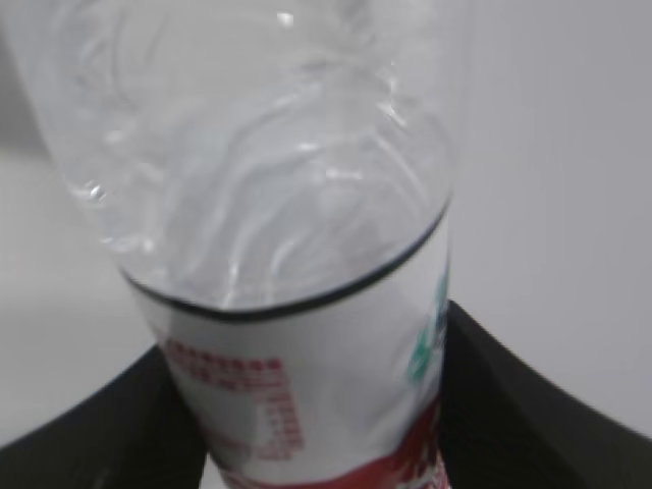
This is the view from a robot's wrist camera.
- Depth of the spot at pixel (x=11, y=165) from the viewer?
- 211 millimeters
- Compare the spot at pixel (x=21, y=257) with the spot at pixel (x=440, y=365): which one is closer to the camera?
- the spot at pixel (x=440, y=365)
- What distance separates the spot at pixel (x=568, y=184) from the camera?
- 315 millimeters
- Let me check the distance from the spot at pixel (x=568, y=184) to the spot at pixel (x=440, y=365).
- 256 millimeters
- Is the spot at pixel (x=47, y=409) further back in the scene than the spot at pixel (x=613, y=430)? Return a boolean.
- true
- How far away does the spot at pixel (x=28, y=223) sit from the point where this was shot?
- 213 millimeters
